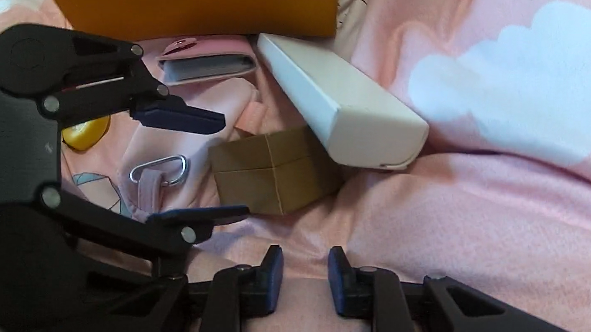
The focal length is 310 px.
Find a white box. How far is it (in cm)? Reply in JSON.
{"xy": [343, 101], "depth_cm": 14.2}
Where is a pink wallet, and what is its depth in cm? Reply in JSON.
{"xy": [207, 63], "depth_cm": 21.4}
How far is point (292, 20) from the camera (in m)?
0.239
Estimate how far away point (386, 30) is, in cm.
20.7
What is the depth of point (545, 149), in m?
0.108
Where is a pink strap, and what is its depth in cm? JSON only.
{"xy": [149, 191], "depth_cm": 18.3}
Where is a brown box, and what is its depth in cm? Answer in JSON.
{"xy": [272, 172], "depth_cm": 16.0}
